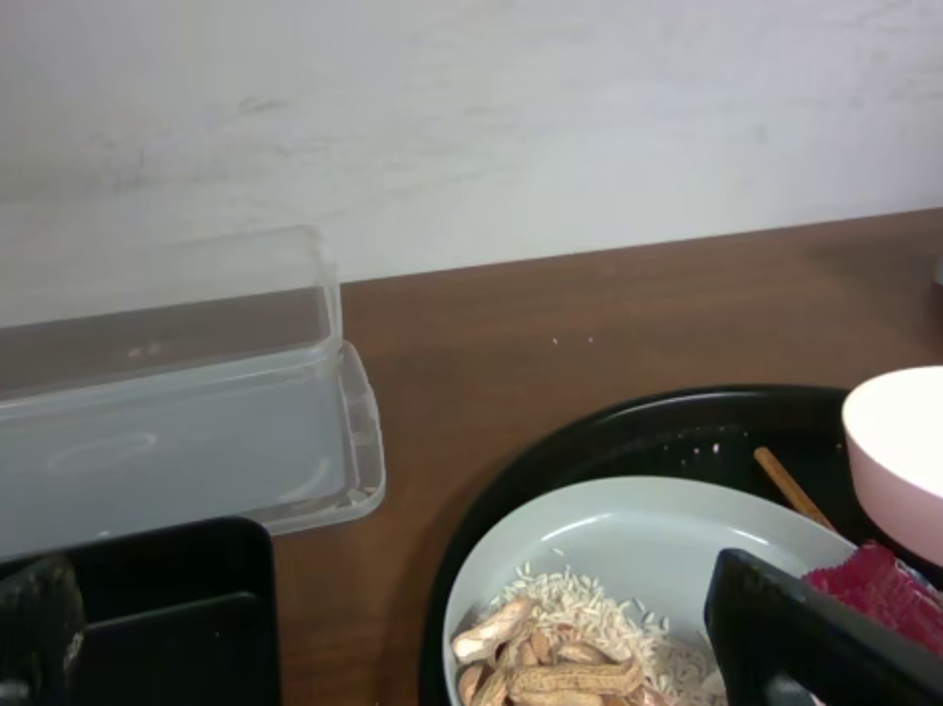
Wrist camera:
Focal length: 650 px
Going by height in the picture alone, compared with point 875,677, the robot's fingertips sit higher.
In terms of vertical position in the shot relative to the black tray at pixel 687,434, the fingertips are further down.
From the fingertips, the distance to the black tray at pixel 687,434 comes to 12.9 inches.
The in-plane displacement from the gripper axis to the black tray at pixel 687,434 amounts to 6.6 inches right and 5.2 inches down.
